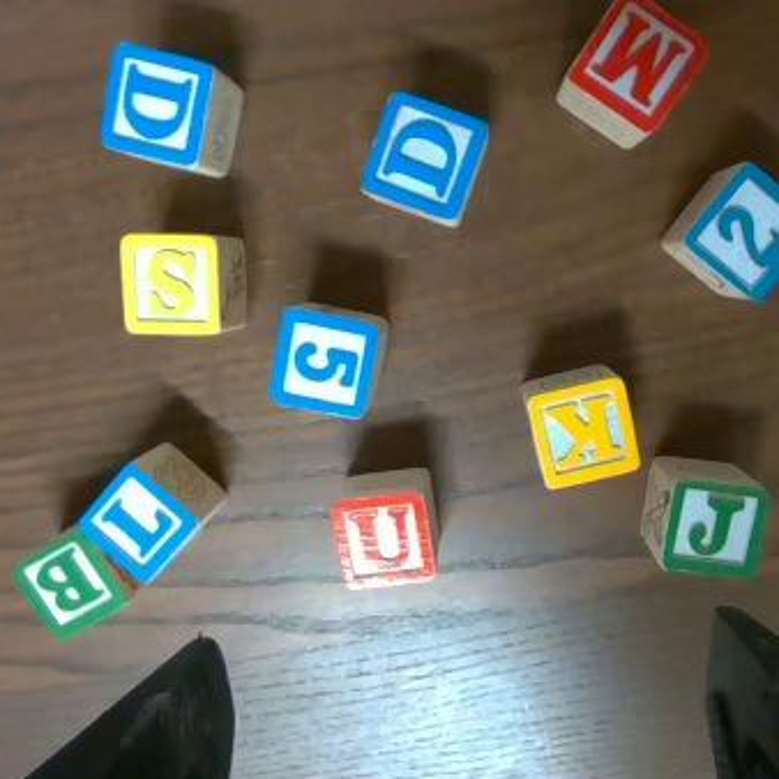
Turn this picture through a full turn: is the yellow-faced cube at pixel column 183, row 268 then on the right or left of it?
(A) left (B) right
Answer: (A) left
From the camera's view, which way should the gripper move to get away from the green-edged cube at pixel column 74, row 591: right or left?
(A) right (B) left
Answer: (A) right
